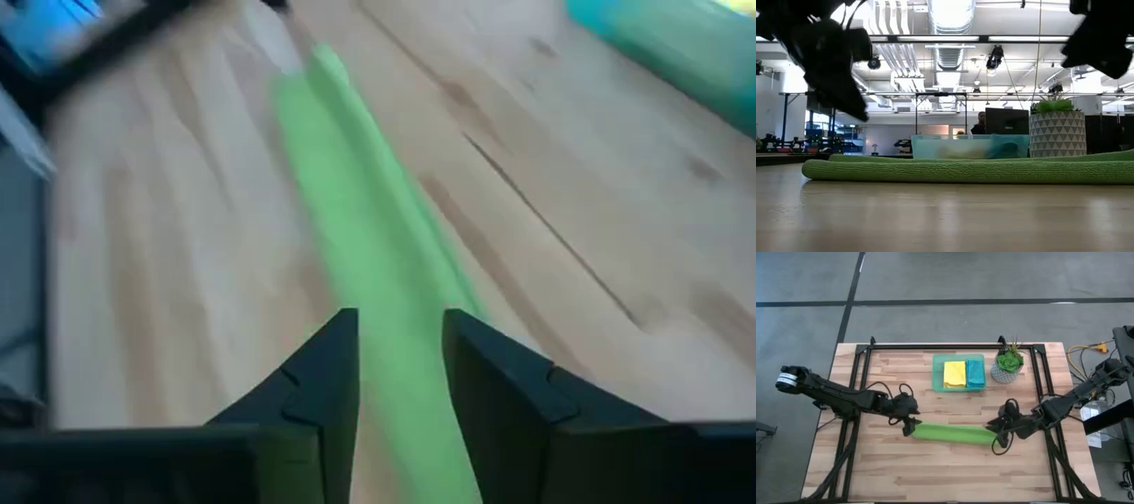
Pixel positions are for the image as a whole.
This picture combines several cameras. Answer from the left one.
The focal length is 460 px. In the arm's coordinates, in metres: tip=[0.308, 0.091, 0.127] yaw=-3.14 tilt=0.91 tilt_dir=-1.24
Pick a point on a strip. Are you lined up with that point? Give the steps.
Strip: pixel (371, 240)
Spot straight below the gripper: (498, 409)
Offset right in the image ≈ -0.069 m
Offset up in the image ≈ 0.111 m
Image right, in the arm's axes = (cos(yaw), sin(yaw)) = (cos(-3.14), sin(-3.14)) = (-1.000, -0.002)
Image up, in the arm's axes = (-sin(yaw), cos(yaw)) = (0.002, -1.000)
Move = offset right × image right + offset up × image up = -0.069 × (-1.000, -0.002) + 0.111 × (0.002, -1.000) = (0.069, -0.111) m
Goal = tip + move = (0.308, 0.091) + (0.069, -0.111) = (0.377, -0.020) m
Distance to move = √(0.069² + (-0.111)²) = 0.131 m
Lined up (within 0.02 m)? 0.131 ≥ 0.02, so no
